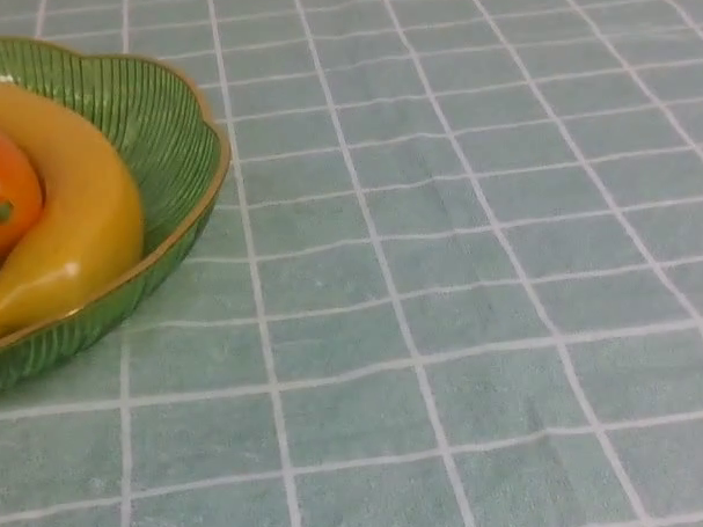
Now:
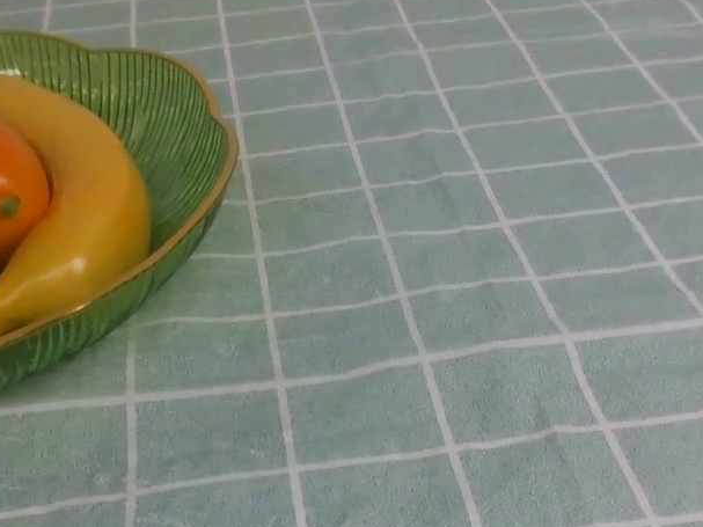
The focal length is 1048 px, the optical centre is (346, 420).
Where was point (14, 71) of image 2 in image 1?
[7, 77]
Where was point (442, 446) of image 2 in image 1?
[436, 448]
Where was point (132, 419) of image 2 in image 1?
[127, 423]
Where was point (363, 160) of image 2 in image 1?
[355, 164]
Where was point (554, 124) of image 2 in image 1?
[545, 128]
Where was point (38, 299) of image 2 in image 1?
[31, 304]
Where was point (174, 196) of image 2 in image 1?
[167, 201]
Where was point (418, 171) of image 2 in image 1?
[411, 175]
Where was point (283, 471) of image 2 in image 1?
[277, 474]
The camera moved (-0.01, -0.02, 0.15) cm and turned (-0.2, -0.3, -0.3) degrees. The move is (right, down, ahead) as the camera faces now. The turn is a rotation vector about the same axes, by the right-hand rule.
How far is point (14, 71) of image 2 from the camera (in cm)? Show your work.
In image 1: (7, 77)
Lens distortion: small
With the camera's turn undone = (7, 77) rotated by (0.2, 0.3, 0.3) degrees = (14, 72)
Disparity in y = 72 - 71 = 1 px, too small to triangulate
Estimated depth ≈ 45.4 cm
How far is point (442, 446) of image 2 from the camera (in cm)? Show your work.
In image 1: (436, 448)
Lens distortion: small
With the camera's turn undone = (436, 448) rotated by (0.2, 0.3, 0.3) degrees = (441, 445)
Disparity in x = 441 - 442 = -1 px, too small to triangulate
Estimated depth ≈ 31.0 cm
